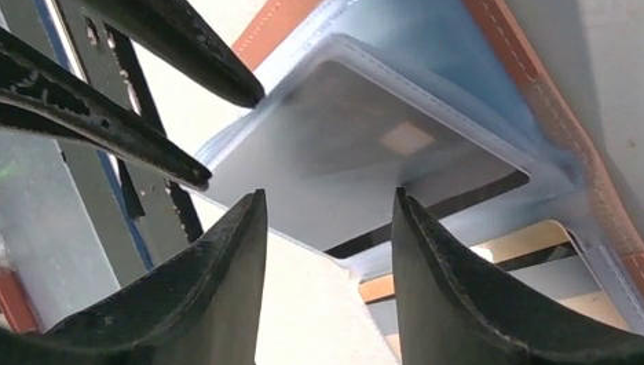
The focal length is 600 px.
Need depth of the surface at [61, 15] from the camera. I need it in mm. About 292 mm
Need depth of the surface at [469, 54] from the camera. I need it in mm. About 135 mm
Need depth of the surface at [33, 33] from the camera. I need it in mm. About 317 mm
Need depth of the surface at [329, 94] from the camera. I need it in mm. About 120 mm
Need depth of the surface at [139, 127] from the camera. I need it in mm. About 114 mm
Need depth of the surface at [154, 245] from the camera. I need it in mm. About 330 mm
